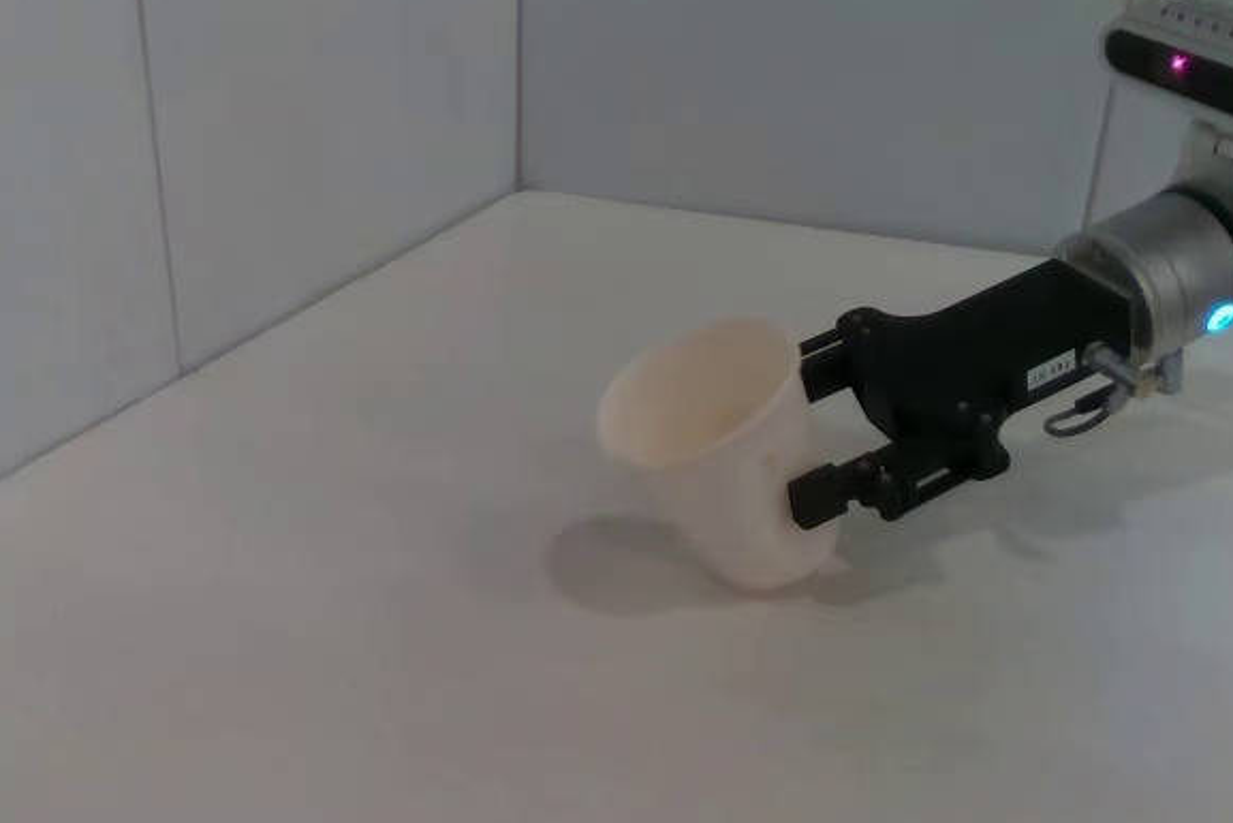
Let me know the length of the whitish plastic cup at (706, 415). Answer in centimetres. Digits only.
9.4
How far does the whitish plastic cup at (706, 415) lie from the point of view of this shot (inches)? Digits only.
18.7
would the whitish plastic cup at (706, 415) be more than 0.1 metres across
no
